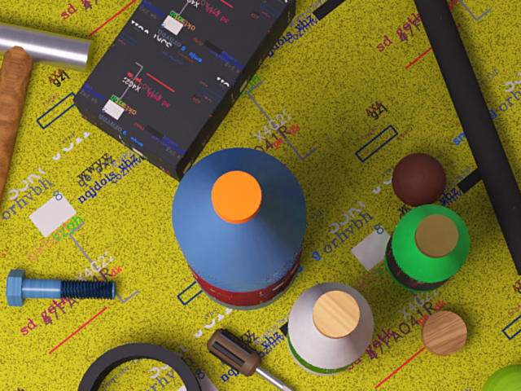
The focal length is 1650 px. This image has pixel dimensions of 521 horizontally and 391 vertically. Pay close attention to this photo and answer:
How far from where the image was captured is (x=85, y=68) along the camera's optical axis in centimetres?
130.9

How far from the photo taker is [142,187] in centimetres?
131.5

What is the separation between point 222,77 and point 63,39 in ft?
0.464

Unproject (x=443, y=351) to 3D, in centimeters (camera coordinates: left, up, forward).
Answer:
(-14.1, -12.0, 127.2)

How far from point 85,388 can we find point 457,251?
11.73 inches

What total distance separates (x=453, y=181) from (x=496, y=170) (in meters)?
0.040

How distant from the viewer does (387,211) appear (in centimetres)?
131.0

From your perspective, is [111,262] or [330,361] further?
[111,262]

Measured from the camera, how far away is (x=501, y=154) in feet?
4.241

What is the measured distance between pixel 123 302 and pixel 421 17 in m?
0.327

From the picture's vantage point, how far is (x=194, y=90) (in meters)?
1.255

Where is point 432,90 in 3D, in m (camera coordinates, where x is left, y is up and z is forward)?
(-0.138, 0.085, 1.325)

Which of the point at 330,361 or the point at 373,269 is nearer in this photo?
the point at 330,361

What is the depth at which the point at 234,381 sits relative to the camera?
1.291m

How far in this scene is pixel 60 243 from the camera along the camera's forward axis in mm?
1308

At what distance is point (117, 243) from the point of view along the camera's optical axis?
130.8cm

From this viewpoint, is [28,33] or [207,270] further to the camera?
[28,33]

